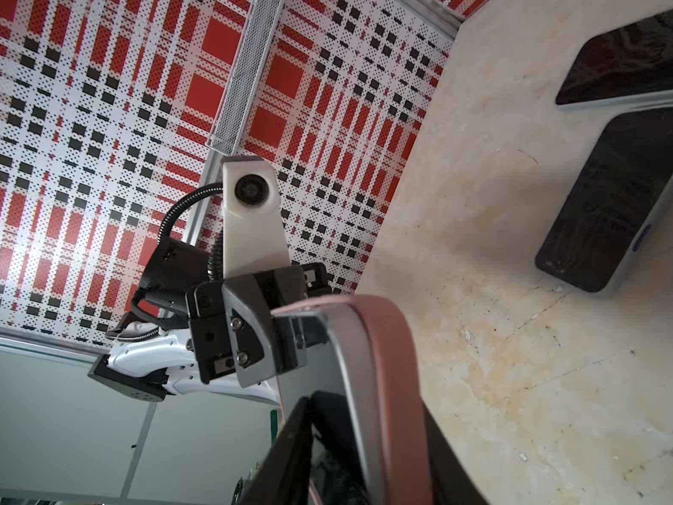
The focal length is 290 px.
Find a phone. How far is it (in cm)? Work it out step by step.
Location: (649, 146)
Edges: (586, 161), (662, 209)
Size in the image = √((662 - 586)² + (209 - 161)²) = 90 px
True size ≈ 7.5 cm
Depth = focal length × true size / size in the image = 290 × 7.5 / 90 = 24.2 cm
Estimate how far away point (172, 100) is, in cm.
62.7
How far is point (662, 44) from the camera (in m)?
0.243
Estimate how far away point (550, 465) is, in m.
0.228
